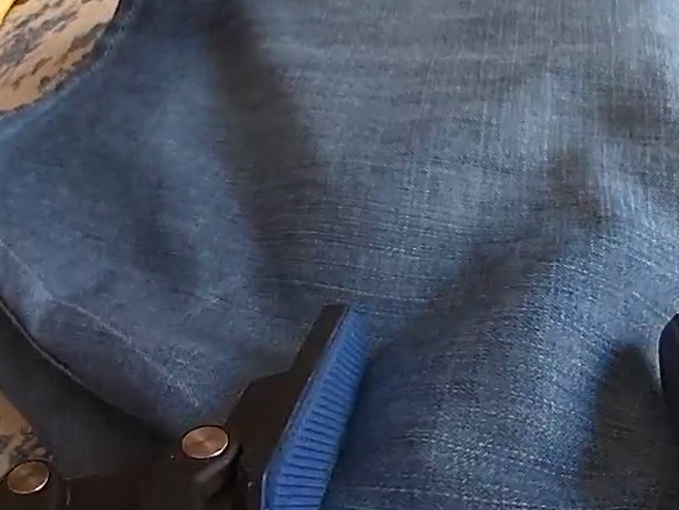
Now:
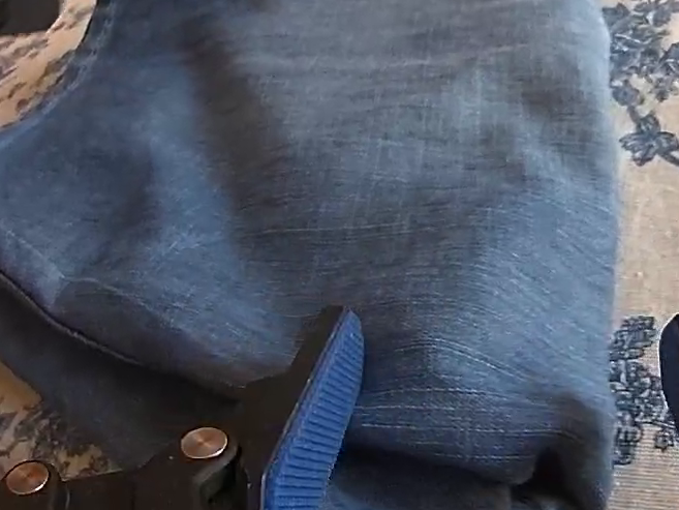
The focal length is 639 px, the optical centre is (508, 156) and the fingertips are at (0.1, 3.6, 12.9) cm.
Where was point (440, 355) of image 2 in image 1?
[484, 462]
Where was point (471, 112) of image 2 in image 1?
[538, 130]
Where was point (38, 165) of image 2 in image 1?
[44, 158]
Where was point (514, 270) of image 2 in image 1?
[578, 348]
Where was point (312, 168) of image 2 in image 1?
[346, 201]
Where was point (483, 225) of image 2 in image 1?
[544, 285]
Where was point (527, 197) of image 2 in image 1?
[600, 244]
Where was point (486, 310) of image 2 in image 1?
[542, 402]
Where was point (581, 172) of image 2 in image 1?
[666, 209]
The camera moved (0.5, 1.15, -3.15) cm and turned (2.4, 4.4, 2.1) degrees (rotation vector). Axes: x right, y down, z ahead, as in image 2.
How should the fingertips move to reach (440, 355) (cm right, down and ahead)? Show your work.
In image 1: (484, 462)
Lens distortion: too large to triangulate
Depth ≈ 12.2 cm
Right of the camera = (x - centre x) · depth / focal length = (440 - 508) · 12.2 / 639 = -1.3 cm
Down from the camera = (y - centre y) · depth / focal length = (355 - 156) · 12.2 / 639 = 3.8 cm
Offset = (right, down, depth) - fingertips = (-1.3, 3.8, 12.2) - (0.1, 3.6, 12.9) = (-1.4, 0.2, -0.7) cm
Between the fingers? yes
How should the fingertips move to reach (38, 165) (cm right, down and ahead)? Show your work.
In image 1: (44, 158)
Lens distortion: significant, but it mostly cancels in the depth
Corrected for the turn = (44, 158) rotated by (-2.4, -4.4, -2.1) degrees = (-35, 205)
Disparity in x = -35 - 38 = -73 px
Pixels from centre = -35 - 508 = -543 px
Depth = (focal length · move right - pixels from centre · move ahead) / disparity = (639 · 0.5 - (-543) · (-3.15)) / (-73) = (319.5 - 1710.45) / (-73) = -1390.95 / (-73) = 19.1 cm
Right of the camera ≈ -17.5 cm
Down from the camera ≈ 0.3 cm
Offset = (right, down, depth) - fingertips = (-17.5, 0.3, 19.1) - (0.1, 3.6, 12.9) = (-17.6, -3.3, 6.2) cm
Between the fingers? no
